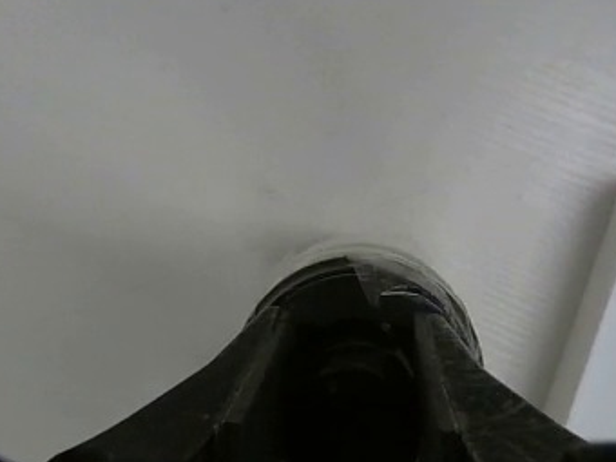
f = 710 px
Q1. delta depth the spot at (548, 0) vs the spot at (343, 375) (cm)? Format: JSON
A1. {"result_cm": 14.4}

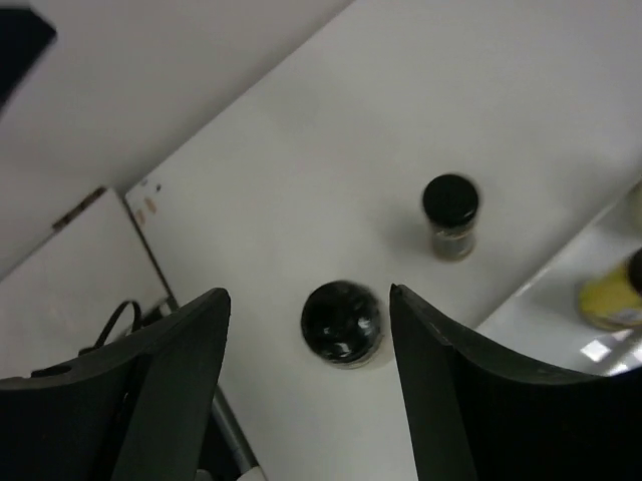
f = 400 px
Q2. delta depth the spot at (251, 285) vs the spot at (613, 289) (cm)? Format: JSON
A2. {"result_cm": 17.7}

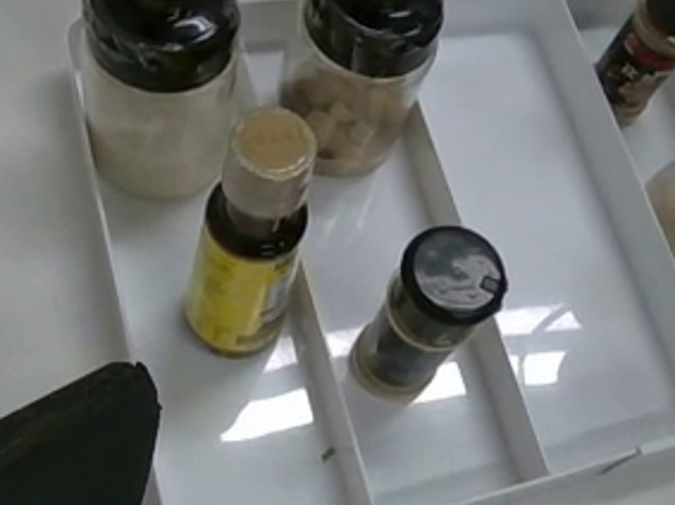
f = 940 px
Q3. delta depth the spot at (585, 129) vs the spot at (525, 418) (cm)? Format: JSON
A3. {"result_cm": 9.6}

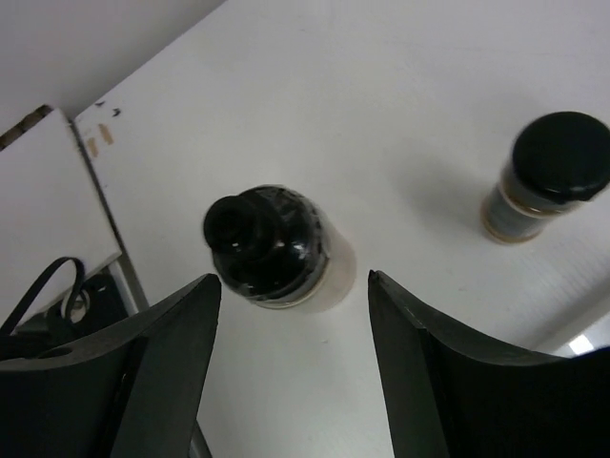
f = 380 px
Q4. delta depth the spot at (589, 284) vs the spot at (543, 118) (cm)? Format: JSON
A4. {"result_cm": 6.7}

